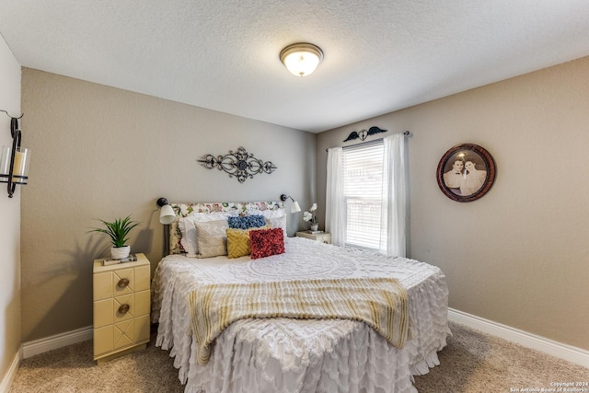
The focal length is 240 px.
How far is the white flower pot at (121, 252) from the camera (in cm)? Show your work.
Opposite edges: (110, 252), (130, 252)
Physical size ≈ 17.1 cm
Size in pixels = 130 - 110 = 20 px
Distance from the camera = focal length * physical size / size in pixels = 240 * 17.1 / 20 = 205.2 cm
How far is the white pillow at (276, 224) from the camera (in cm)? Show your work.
Opposite edges: (284, 214), (284, 238)
Physical size ≈ 29.0 cm
Size in pixels = 238 - 214 = 24 px
Distance from the camera = focal length * physical size / size in pixels = 240 * 29.0 / 24 = 290.0 cm
